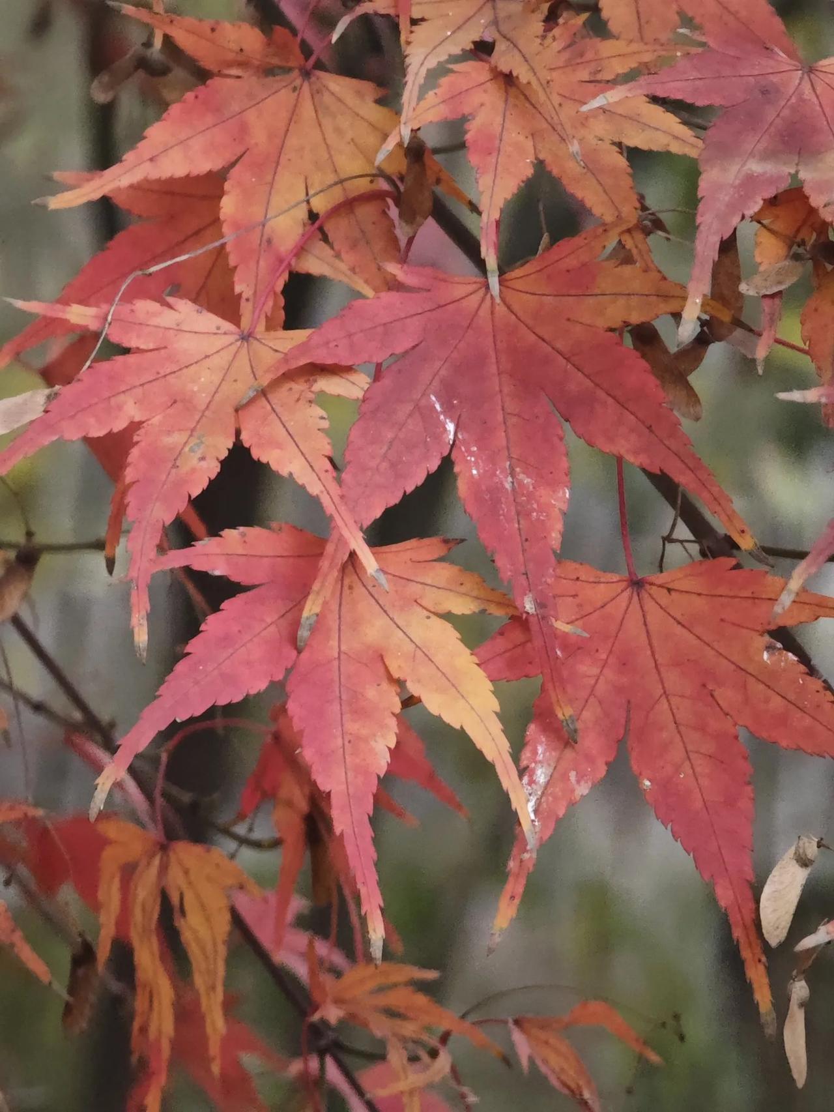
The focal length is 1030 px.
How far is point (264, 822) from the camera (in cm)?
18.9
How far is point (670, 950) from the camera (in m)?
0.184
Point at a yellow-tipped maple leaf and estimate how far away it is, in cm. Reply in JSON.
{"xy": [394, 1017], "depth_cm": 17.8}
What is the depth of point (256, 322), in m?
0.133
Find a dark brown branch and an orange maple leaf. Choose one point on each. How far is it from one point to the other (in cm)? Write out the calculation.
Dark brown branch: at (64, 683), depth ≈ 19.2 cm
Orange maple leaf: at (505, 403), depth ≈ 12.6 cm
Difference in the image plane ≈ 8.7 cm
Depth difference = 19.2 − 12.6 = 6.6 cm
Total distance = √(difference in the image plane² + depth difference²) = √(8.7² + 6.6²) = 10.9 cm
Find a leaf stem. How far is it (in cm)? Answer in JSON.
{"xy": [309, 236], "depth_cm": 13.5}
